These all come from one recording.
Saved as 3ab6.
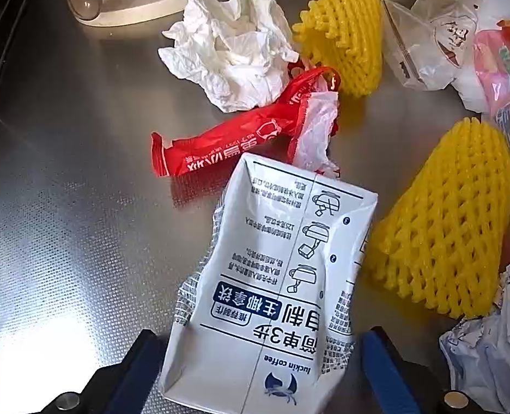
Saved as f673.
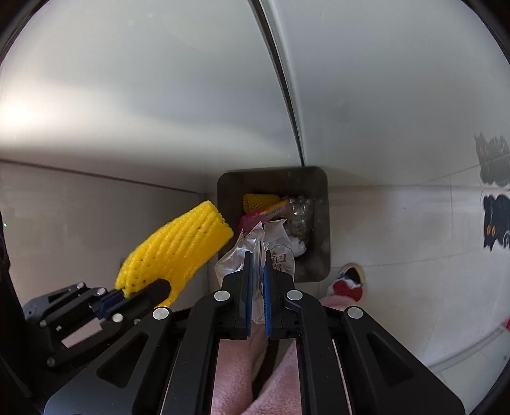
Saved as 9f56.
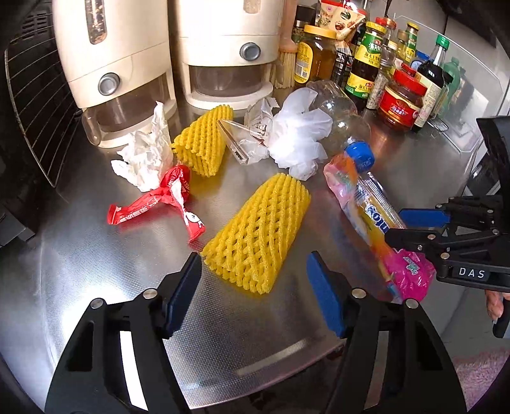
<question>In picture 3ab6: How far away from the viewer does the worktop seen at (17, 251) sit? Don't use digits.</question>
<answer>five inches</answer>
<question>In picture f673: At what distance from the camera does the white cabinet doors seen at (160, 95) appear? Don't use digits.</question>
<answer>four inches</answer>
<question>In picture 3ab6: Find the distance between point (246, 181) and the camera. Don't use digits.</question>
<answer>four inches</answer>
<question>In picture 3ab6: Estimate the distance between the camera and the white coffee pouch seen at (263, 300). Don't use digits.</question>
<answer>four inches</answer>
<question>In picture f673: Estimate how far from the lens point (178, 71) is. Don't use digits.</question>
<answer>three inches</answer>
